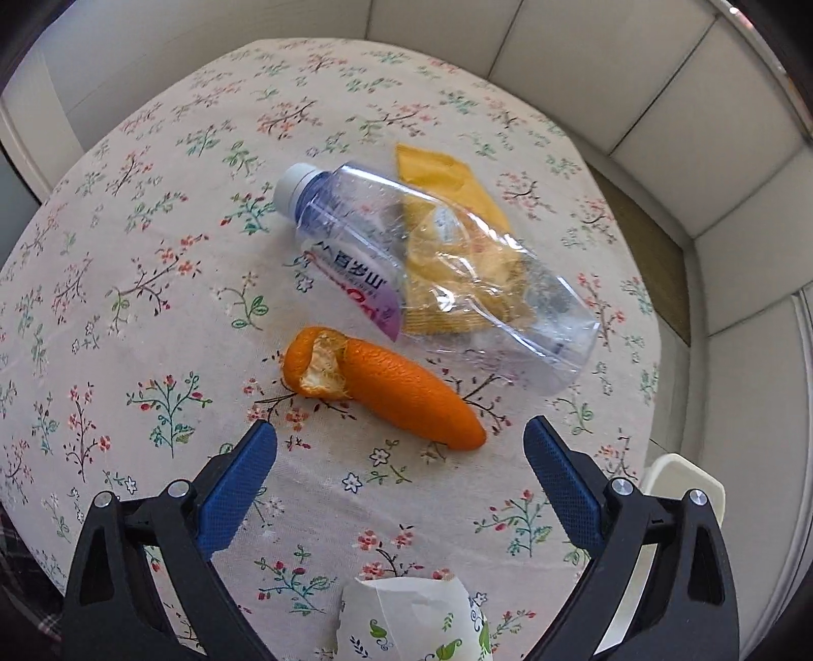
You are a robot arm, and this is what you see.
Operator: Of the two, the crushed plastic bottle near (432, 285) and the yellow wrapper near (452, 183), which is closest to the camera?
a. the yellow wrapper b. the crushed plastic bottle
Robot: b
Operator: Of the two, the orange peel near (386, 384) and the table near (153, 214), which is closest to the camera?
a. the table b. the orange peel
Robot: b
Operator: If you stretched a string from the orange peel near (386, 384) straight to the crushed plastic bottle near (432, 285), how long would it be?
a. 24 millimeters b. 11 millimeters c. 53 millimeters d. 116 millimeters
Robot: c
